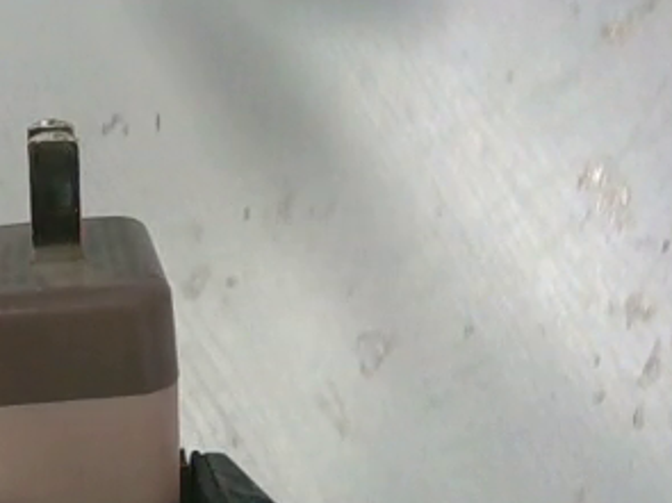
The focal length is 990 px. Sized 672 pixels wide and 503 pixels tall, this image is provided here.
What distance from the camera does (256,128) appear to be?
32.6cm

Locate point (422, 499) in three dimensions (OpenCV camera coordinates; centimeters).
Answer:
(2.5, 7.4, 30.1)

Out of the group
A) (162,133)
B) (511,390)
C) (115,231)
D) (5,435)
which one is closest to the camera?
(5,435)

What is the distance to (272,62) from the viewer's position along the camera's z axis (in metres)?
0.330

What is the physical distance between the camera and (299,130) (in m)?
0.325

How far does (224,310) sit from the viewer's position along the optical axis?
0.318 meters

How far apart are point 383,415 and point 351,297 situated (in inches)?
1.47

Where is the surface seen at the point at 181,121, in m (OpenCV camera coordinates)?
(-0.051, -0.043, 0.330)

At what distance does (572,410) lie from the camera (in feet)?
0.987

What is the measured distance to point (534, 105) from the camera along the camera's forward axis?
1.042ft

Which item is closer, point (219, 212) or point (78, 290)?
point (78, 290)

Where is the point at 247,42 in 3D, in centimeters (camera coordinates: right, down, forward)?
(-3.0, -6.8, 33.2)

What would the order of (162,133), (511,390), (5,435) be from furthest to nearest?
(162,133) → (511,390) → (5,435)

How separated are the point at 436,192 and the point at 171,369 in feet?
0.682

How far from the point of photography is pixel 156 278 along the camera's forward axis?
0.115 m

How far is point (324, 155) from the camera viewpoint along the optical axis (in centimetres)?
32.2

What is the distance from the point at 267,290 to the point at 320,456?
54mm

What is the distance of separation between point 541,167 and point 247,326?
9.8 centimetres

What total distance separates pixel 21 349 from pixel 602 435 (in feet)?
0.732

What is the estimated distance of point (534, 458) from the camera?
30.0 centimetres

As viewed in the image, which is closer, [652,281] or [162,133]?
[652,281]

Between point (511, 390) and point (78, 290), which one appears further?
point (511, 390)

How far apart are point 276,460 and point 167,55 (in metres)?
0.139
